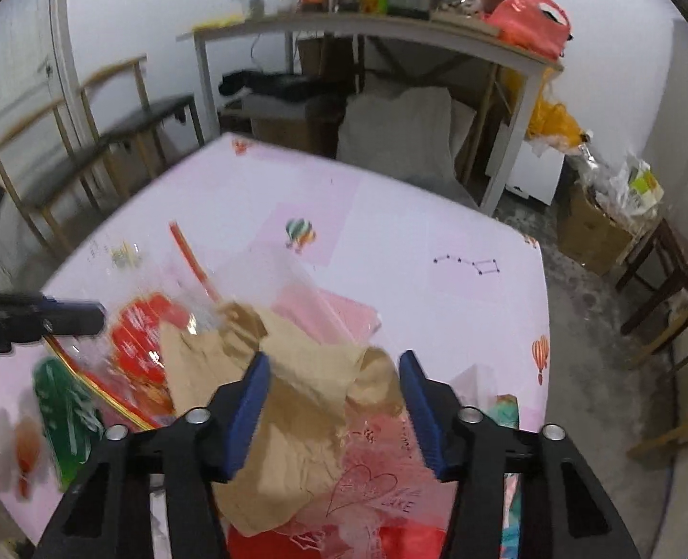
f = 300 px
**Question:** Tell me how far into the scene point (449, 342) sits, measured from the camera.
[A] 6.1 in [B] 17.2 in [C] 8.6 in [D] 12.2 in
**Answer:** [C] 8.6 in

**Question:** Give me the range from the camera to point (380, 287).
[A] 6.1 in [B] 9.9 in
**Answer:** [B] 9.9 in

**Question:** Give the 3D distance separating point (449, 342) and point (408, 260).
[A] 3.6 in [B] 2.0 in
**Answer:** [A] 3.6 in

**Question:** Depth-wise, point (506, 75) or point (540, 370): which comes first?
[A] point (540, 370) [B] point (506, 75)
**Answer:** [A] point (540, 370)

